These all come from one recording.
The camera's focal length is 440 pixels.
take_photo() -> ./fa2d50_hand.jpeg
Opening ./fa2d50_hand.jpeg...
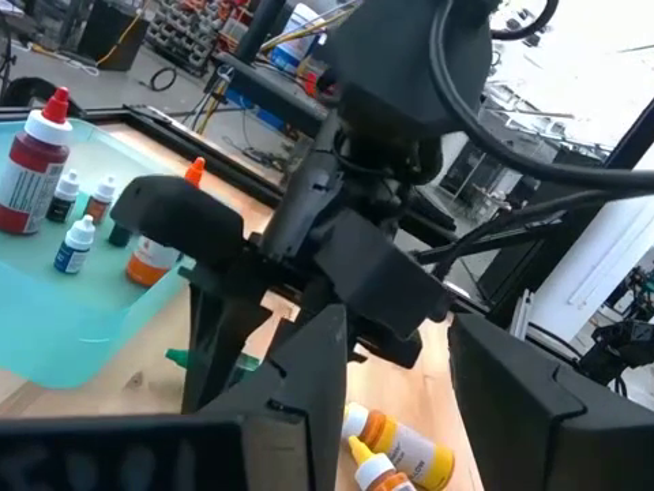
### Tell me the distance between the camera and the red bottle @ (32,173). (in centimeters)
36.4 cm

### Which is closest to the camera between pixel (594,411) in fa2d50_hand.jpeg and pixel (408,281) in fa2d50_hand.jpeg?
Pixel (594,411) in fa2d50_hand.jpeg

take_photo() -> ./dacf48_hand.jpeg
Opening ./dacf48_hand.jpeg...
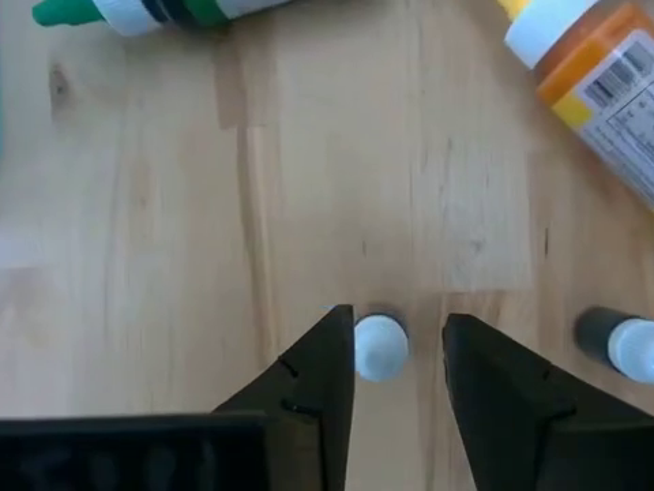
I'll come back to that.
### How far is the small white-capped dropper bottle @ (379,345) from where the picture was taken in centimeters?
12.9 cm

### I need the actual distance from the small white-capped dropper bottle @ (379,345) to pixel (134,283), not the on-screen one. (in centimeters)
9.7 cm

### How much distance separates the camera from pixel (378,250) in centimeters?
15.8 cm

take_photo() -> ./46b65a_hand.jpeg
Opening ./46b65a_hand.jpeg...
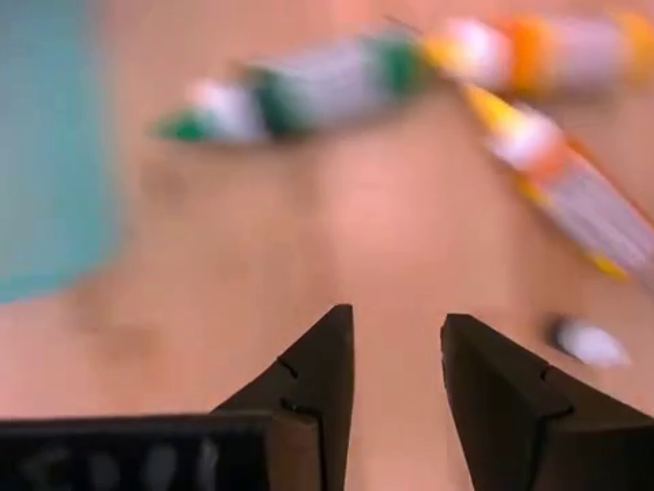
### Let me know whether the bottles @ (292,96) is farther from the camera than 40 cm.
No

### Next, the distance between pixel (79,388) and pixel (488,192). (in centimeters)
22.3 cm

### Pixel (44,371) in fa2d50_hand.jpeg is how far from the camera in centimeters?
27.3 cm

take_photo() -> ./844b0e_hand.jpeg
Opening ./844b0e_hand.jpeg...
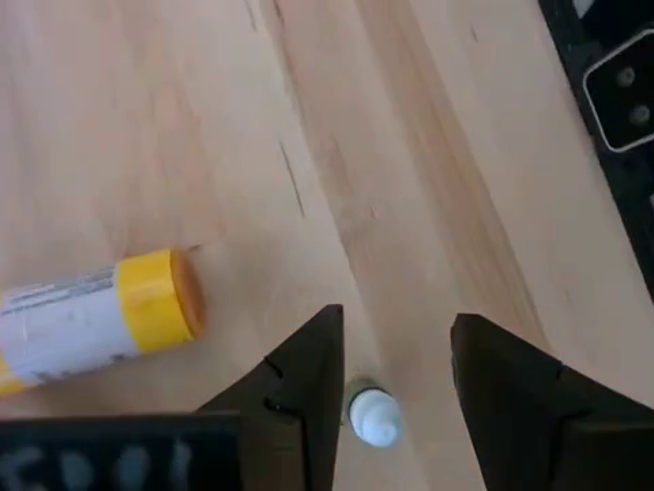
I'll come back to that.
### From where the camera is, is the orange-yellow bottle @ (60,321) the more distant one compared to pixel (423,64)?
No

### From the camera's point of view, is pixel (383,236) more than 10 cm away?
Yes

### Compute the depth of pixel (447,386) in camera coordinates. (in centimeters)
19.2 cm

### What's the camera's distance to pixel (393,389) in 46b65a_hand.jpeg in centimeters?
22.5 cm

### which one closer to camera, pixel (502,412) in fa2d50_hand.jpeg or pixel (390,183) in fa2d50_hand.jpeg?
Pixel (502,412) in fa2d50_hand.jpeg

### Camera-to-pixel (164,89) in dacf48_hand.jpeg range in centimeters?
16.9 cm

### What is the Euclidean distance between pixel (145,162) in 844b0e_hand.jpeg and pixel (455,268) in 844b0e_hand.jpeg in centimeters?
14.2 cm

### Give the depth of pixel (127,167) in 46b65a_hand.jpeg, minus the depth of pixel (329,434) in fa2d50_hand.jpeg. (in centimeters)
13.9 cm

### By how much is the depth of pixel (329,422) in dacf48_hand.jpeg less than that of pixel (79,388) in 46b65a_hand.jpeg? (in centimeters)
15.4 cm

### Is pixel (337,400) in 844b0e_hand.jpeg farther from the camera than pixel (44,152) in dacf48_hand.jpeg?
No

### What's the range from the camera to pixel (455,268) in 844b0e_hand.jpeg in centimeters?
19.9 cm

